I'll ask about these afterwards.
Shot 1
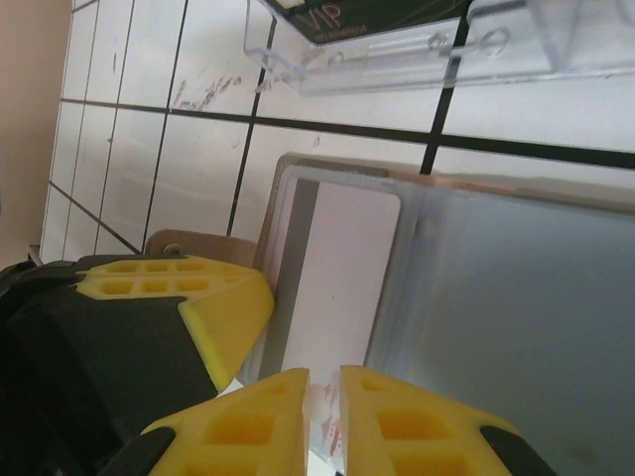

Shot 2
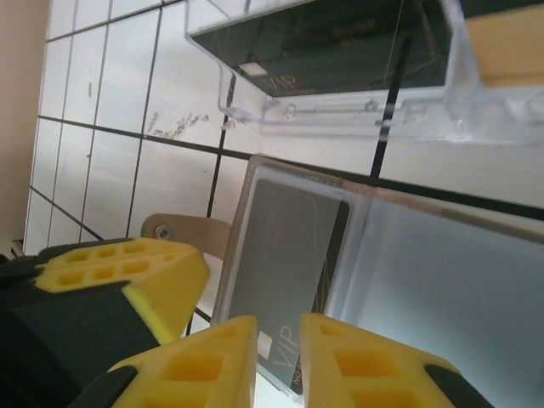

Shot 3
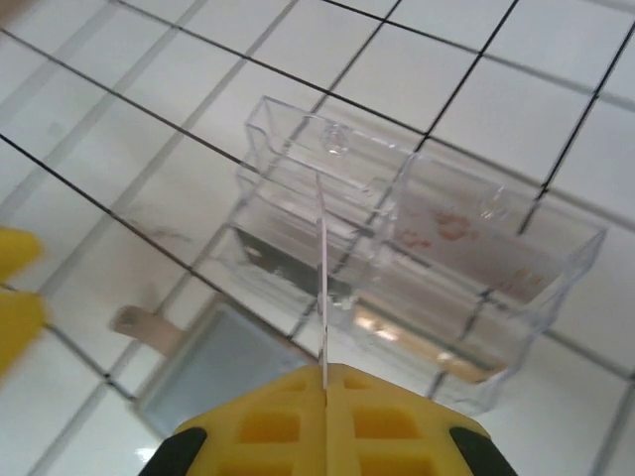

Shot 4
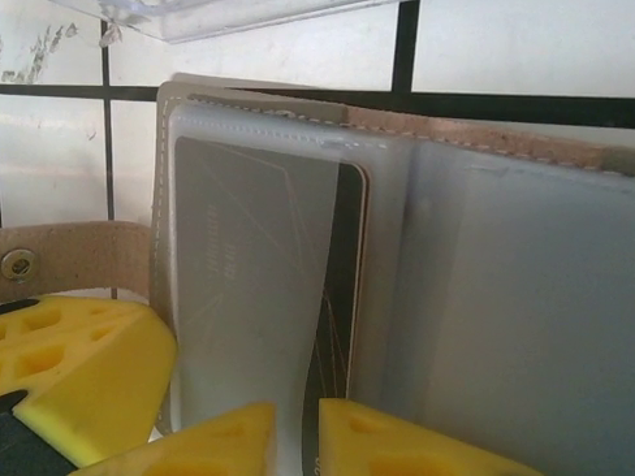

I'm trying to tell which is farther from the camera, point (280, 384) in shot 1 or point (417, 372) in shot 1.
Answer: point (417, 372) in shot 1
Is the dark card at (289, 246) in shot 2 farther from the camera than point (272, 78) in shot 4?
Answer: yes
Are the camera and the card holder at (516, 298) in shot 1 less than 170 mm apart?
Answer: yes
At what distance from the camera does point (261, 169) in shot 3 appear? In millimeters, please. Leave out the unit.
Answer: 338
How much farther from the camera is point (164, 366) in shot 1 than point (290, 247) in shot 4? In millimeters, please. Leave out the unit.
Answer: 23
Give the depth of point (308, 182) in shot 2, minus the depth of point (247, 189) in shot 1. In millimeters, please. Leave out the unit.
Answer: -42
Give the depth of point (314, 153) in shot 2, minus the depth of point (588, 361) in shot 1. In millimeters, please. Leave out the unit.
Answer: 72
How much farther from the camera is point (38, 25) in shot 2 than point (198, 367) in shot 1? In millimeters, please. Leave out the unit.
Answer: 342
